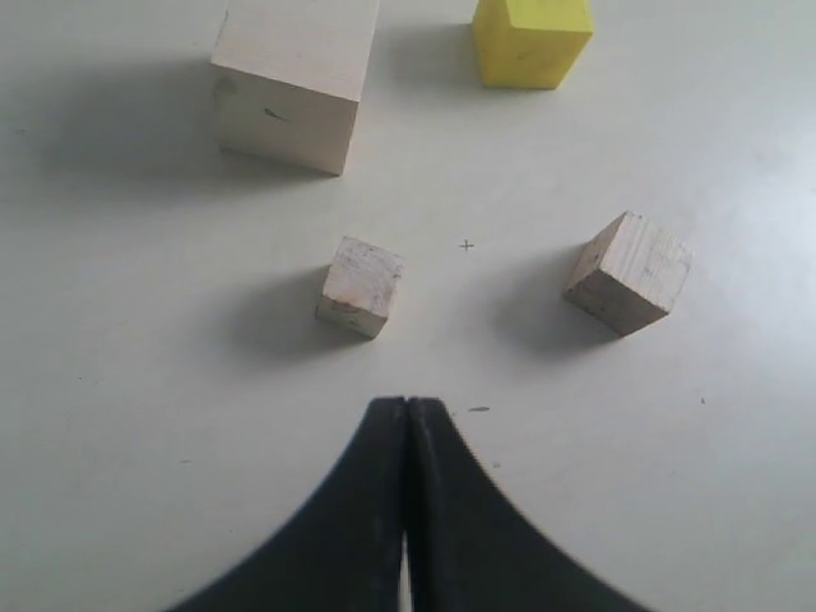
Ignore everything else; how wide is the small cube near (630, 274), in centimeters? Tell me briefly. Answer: Around 6.6 cm across.
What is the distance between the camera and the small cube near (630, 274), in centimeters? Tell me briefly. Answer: It's roughly 36.8 cm from the lens.
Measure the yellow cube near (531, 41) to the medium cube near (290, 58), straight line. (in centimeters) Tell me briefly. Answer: Somewhere around 17.3 cm.
